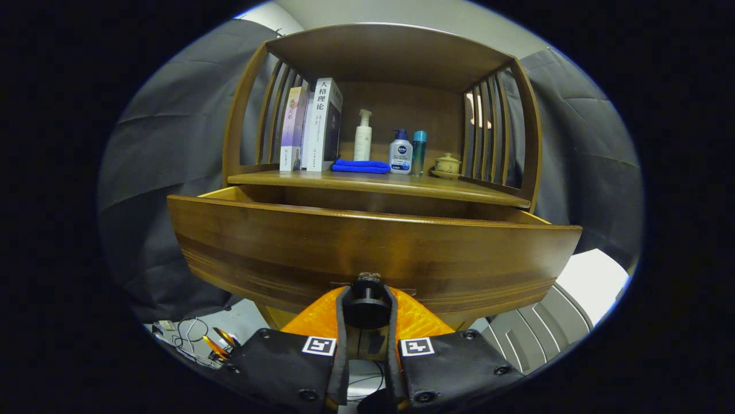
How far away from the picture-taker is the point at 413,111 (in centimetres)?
46.2

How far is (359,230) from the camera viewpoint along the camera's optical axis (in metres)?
0.14

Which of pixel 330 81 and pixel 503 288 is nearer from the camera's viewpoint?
pixel 503 288

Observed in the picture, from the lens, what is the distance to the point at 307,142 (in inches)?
12.99

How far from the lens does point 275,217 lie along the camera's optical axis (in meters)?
0.14

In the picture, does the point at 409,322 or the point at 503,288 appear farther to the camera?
the point at 503,288

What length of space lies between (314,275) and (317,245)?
36 mm

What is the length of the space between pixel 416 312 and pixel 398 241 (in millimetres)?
60

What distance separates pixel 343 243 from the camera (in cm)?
14.0

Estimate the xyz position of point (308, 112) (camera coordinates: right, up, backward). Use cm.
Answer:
(-13.1, 23.9, -31.8)

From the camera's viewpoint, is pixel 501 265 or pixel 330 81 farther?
pixel 330 81

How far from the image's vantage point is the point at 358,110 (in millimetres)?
470

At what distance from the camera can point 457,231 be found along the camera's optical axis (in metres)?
0.13

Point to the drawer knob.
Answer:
(367, 300)

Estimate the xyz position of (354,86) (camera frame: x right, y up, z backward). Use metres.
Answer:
(-0.054, 0.447, -0.444)

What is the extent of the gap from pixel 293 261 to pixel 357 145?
35.5 centimetres

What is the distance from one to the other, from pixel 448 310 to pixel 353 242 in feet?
0.43

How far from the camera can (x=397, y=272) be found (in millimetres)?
146
